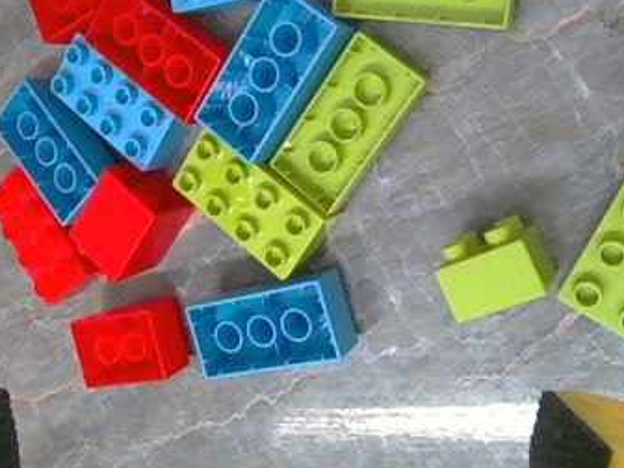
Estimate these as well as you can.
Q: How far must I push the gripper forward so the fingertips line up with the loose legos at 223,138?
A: 18.9 centimetres.
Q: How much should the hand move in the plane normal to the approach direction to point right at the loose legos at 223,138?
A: Left: 1.8 centimetres; down: 4.8 centimetres.
